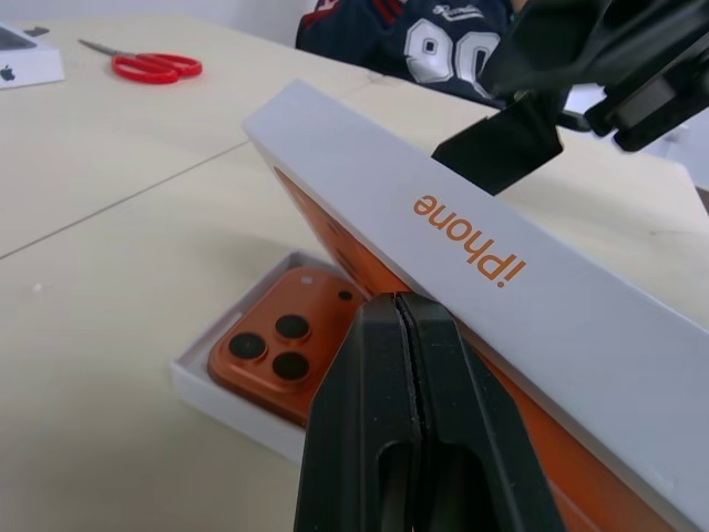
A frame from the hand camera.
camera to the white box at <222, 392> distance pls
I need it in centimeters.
15.7 centimeters.

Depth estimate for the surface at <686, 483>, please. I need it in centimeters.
6.5 centimeters.

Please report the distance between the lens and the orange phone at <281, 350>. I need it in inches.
6.4 inches.

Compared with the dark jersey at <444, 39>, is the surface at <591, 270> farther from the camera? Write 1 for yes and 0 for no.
0

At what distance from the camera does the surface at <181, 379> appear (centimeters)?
16.9 centimeters.

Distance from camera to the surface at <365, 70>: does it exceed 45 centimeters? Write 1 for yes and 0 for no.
1

